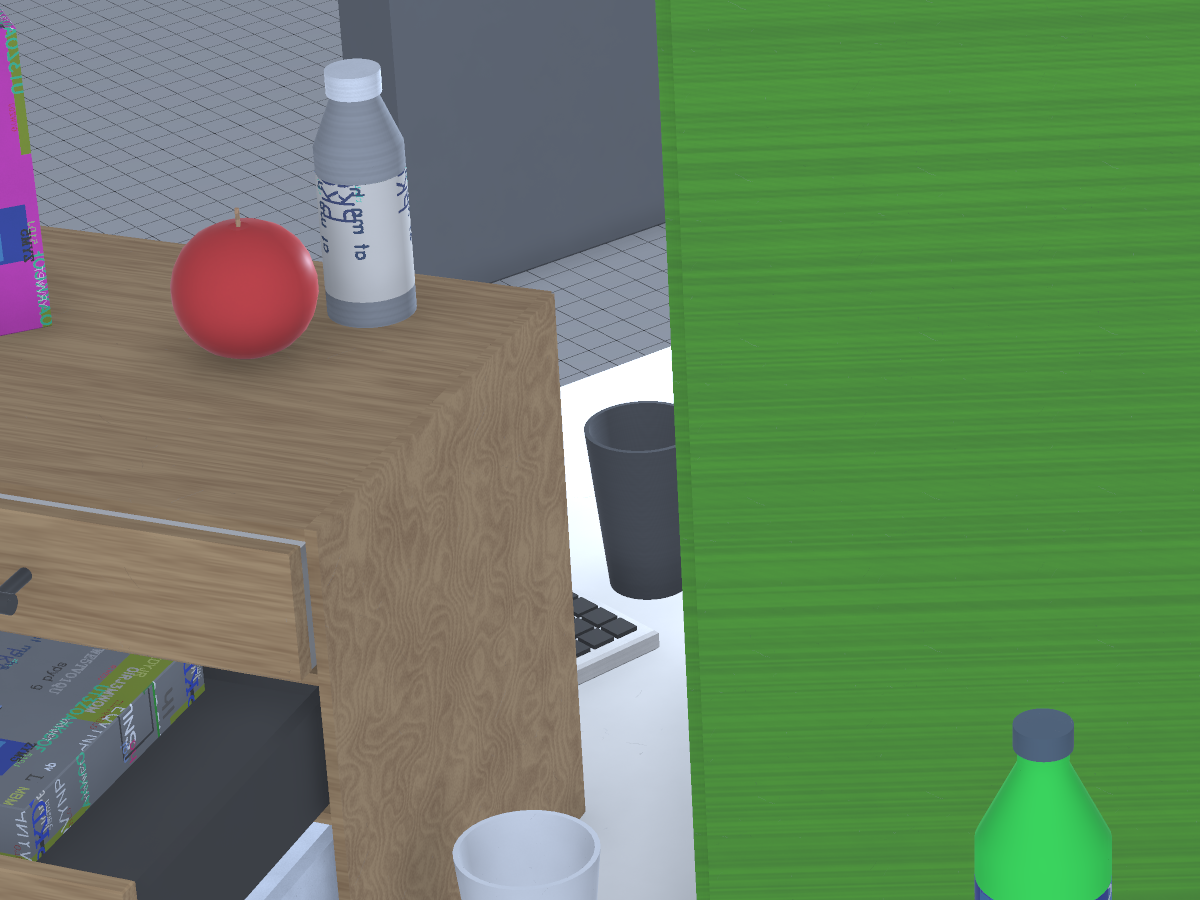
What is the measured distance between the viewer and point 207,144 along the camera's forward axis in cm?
501.0

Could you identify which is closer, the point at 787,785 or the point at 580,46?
the point at 787,785

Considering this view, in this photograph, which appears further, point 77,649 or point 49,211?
point 49,211

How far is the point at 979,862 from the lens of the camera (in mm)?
1958

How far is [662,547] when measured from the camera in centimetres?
249.8

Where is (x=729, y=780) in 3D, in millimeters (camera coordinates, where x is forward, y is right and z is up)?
(2082, 69, -175)

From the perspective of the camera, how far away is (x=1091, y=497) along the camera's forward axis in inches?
78.76

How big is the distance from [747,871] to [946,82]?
0.461m

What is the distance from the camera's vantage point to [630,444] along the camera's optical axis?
2.531 meters

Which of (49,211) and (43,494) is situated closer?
(43,494)

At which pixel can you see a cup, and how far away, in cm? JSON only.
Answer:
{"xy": [637, 496], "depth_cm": 247.6}

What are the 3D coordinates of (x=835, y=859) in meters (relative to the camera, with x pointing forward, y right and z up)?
(2.102, 0.126, -0.219)

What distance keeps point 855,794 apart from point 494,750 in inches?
8.10

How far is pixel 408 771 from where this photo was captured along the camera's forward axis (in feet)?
6.721

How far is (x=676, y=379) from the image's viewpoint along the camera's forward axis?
198.1 cm

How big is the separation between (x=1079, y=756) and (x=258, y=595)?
45.3cm

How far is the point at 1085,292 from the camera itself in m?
1.950

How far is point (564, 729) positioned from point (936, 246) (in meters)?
0.441
